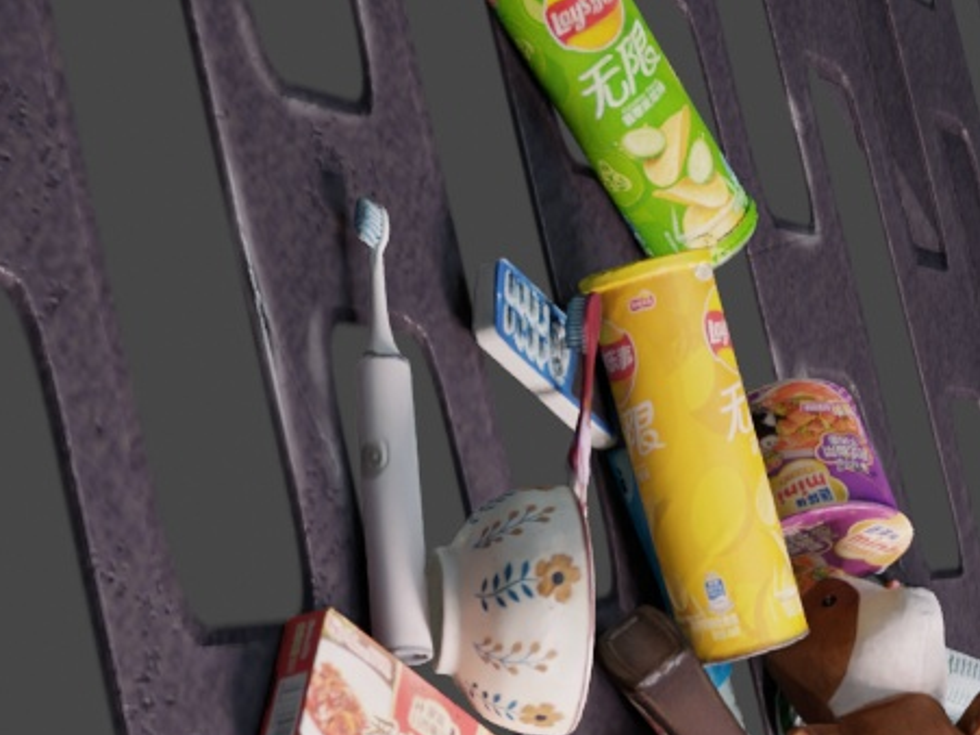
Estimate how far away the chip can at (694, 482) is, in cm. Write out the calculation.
Edge pixels: (644, 258), (749, 659)
Real size parallel to the image plane ≈ 22.0 cm
Apparent size = √((749 − 644)² + (659 − 258)²) = 415 px
Focal length ≈ 1990 px
Distance = focal length × real size ÷ apparent size = 1990 × 22.0 ÷ 415 = 105.5 cm
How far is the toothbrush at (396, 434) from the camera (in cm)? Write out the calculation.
Edge pixels: (367, 198), (405, 664)
Real size parallel to the image plane ≈ 21.0 cm
Apparent size = √((405 − 367)² + (664 − 198)²) = 468 px
Distance = focal length × real size ÷ apparent size = 1990 × 21.0 ÷ 468 = 89.3 cm
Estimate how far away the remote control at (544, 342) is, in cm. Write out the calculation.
Edge pixels: (475, 312), (614, 439)
Real size parallel to the image plane ≈ 9.8 cm
Apparent size = √((614 − 475)² + (439 − 312)²) = 188 px
Distance = focal length × real size ÷ apparent size = 1990 × 9.8 ÷ 188 = 103.7 cm
